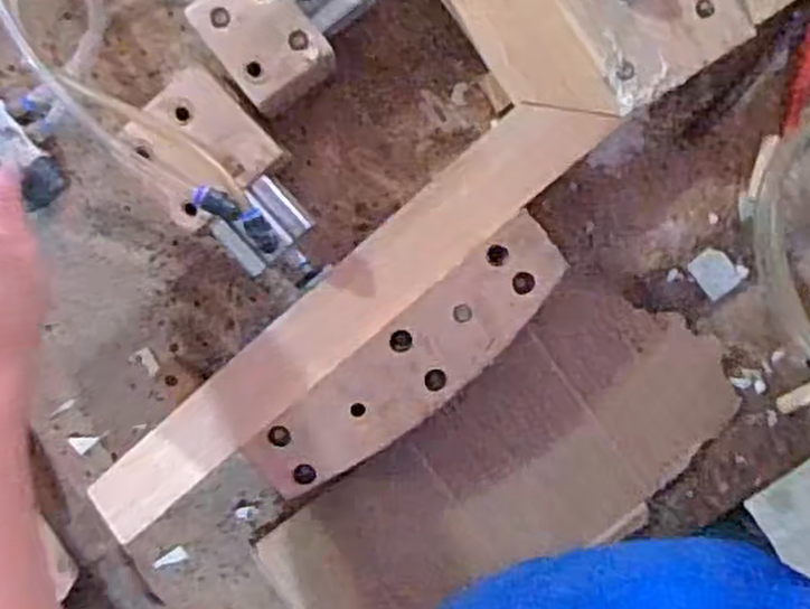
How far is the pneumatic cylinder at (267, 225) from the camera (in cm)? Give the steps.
Opposite edges: (210, 186), (300, 289)
Real span ~ 9.0 cm
Apparent span = sqrt((300 - 210)**2 + (289 - 186)**2) = 137 px
Focal length ~ 860 px
Distance = focal length * real span / apparent span = 860 * 9.0 / 137 = 56.5 cm
